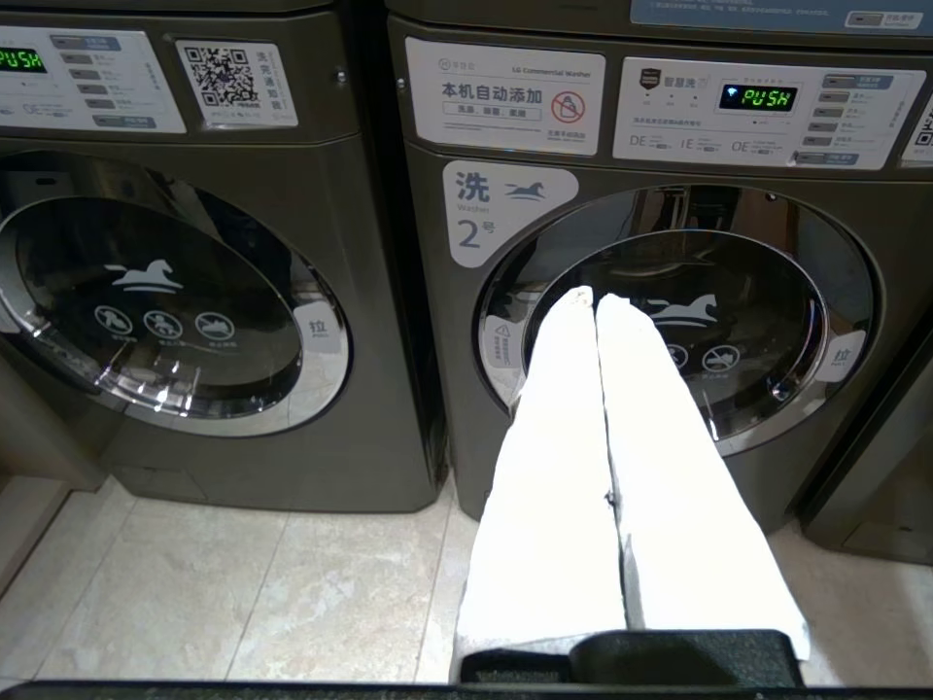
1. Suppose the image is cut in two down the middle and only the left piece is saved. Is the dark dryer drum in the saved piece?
yes
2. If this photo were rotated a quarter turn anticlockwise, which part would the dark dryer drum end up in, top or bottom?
bottom
